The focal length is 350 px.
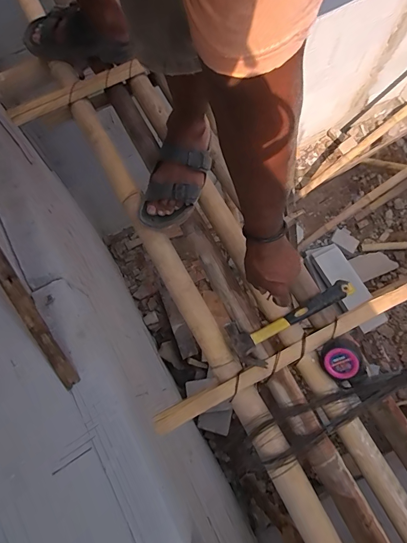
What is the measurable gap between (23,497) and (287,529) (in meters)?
1.53

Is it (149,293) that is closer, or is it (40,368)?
(40,368)

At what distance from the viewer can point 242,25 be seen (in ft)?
0.67

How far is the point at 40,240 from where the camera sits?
0.85 m

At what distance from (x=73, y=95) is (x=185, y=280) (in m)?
0.54

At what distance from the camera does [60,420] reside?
0.62 meters

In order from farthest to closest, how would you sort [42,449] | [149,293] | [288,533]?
[149,293]
[288,533]
[42,449]

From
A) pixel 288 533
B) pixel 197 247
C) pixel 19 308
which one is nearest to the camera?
pixel 19 308

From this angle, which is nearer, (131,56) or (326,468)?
(326,468)

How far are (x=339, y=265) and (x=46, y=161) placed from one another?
7.188 feet

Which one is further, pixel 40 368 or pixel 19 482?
pixel 40 368

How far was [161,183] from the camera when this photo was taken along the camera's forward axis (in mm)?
726

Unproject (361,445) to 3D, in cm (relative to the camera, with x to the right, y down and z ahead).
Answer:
(28.7, 31.5, 65.8)

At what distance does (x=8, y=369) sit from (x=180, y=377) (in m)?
2.14

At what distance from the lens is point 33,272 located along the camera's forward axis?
82.0cm

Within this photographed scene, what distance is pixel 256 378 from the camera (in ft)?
2.23

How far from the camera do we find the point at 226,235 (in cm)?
75.1

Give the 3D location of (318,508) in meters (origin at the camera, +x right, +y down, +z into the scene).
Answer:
(0.203, 0.416, 0.641)

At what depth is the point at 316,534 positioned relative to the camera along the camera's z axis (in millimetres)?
616

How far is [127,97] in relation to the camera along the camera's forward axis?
85.3 centimetres

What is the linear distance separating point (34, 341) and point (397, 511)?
0.72m

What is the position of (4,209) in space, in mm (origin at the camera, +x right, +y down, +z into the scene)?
(-497, -155, 879)

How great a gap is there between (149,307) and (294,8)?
274.9 cm
